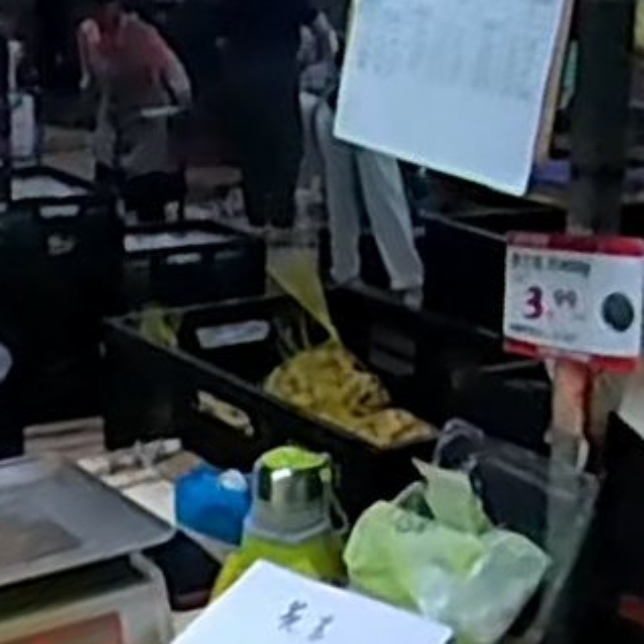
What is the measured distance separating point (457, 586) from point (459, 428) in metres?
0.195

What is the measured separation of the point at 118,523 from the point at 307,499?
0.576 feet

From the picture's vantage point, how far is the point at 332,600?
3.503 feet

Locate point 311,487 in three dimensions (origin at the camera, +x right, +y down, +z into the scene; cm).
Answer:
(-1.0, 14.4, 121.9)

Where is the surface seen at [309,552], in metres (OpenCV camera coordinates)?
(-0.011, 0.201, 1.221)

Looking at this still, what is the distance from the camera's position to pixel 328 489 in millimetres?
1221

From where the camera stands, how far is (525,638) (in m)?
1.061

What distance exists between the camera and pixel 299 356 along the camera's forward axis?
6.025 ft

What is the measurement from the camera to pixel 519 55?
97.1 centimetres

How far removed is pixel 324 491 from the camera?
1221 mm

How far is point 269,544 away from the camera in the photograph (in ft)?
4.013

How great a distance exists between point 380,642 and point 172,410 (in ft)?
2.169

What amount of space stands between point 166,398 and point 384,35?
68.4 cm

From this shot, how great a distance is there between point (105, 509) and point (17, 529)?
0.252 feet

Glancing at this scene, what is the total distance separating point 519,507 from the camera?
1.133 meters

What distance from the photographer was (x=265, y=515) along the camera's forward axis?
1224 mm

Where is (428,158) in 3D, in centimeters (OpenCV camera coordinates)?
(8.0, -12.4, 106.5)

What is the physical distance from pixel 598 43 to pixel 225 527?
593 millimetres
